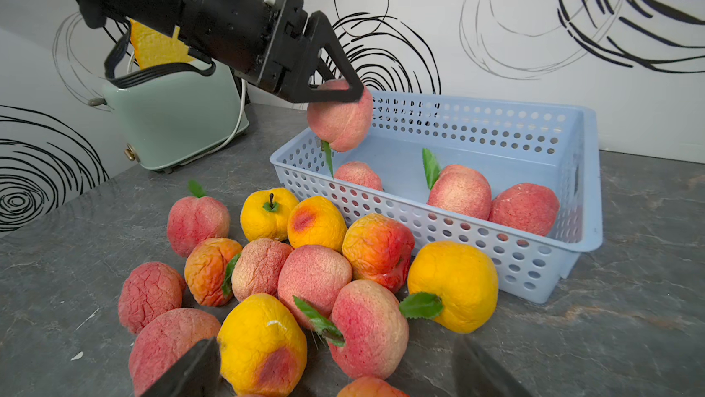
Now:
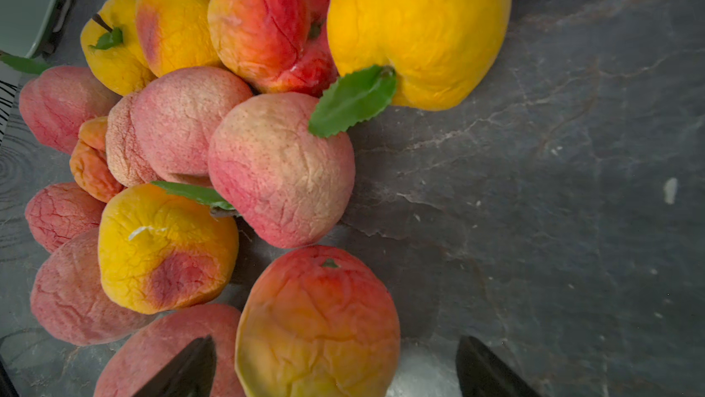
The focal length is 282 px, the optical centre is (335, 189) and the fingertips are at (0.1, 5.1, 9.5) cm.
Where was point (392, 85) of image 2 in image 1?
[440, 307]
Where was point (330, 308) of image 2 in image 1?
out of view
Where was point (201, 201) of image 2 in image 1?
[314, 322]
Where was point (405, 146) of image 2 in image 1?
[432, 347]
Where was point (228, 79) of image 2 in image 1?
[348, 262]
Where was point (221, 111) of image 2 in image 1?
[344, 277]
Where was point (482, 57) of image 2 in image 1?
[485, 314]
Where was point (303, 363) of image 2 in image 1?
out of view
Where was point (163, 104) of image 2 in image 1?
[319, 260]
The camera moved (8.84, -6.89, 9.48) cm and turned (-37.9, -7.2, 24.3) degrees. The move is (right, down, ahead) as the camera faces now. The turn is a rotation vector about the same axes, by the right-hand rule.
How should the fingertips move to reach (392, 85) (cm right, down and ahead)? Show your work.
Same point in image 1: (440, 307)
Lens distortion: small
Corrected for the turn = (440, 307) rotated by (37.9, 7.2, -24.3) degrees = (484, 53)
Shift in x = 484 − 392 = 92 px
Pixels from centre = 484 − 335 = 149 px
Depth = (focal length × move right − pixels from centre × move ahead) ÷ shift = (282 × 8.84 − 149 × 9.48) ÷ 92 = (2492.88 − 1412.52) ÷ 92 = 1080.36 ÷ 92 = 11.7 cm
Right of the camera ≈ 2.4 cm
Down from the camera ≈ -4.0 cm
From the fingertips = (right, down, depth) − fingertips = (2.4, -4.0, 11.7) − (0.1, 5.1, 9.5) = (2.3, -9.1, 2.2) cm
Between the fingers? no
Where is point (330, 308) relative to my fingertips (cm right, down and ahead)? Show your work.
Same point in image 1: out of view, so can't triangulate
Depth ≈ 9.4 cm
Right of the camera ≈ -0.2 cm
Down from the camera ≈ 3.7 cm
From the fingertips = (right, down, depth) − fingertips = (-0.2, 3.7, 9.4) − (0.1, 5.1, 9.5) = (-0.3, -1.4, -0.1) cm
Between the fingers? maybe
